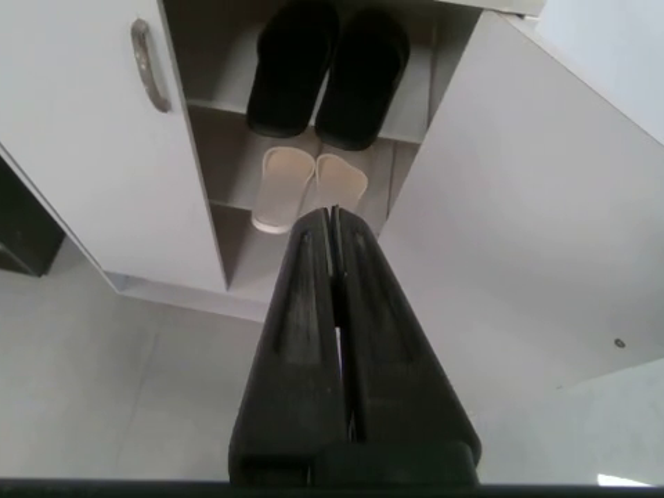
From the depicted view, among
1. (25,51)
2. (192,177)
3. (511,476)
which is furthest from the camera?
(511,476)

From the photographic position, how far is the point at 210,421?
1055 mm

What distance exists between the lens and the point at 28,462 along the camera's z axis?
3.200 ft

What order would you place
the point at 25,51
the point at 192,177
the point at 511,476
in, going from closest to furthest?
the point at 25,51 → the point at 192,177 → the point at 511,476

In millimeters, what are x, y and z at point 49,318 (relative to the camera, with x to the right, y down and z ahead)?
(-750, 185, 1130)

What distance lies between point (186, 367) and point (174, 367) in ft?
0.091

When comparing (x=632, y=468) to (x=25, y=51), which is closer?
(x=25, y=51)

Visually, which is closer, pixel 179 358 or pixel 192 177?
pixel 192 177

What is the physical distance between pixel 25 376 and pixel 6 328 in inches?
5.94

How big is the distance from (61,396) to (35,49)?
93.0 centimetres

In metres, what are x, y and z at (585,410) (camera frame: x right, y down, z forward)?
(0.610, 0.390, 1.135)

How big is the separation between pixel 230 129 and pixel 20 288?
0.801 m

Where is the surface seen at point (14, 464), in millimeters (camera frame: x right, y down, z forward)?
(-729, 495, 971)

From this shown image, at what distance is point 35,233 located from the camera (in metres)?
1.000

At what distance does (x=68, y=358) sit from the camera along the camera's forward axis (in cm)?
109.0

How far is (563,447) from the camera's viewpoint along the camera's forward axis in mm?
1091

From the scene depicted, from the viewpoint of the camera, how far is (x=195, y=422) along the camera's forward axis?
1.050 m

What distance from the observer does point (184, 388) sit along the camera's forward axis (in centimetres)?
108.4

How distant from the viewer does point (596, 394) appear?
115.3cm

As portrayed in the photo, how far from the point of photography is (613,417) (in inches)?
44.58

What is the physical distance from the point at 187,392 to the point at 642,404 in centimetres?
111.3

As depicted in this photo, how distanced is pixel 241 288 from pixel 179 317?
11.92 inches
